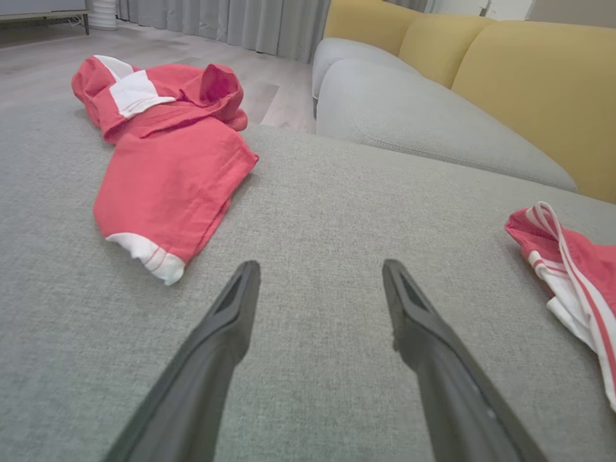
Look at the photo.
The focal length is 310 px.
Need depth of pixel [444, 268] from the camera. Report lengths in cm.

22 cm

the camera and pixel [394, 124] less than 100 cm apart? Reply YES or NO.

YES

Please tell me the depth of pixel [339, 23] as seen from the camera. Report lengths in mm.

2526 mm

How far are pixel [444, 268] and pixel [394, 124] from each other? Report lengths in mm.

516 mm

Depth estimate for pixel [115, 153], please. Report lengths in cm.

24 cm

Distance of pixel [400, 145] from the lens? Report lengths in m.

0.63 m

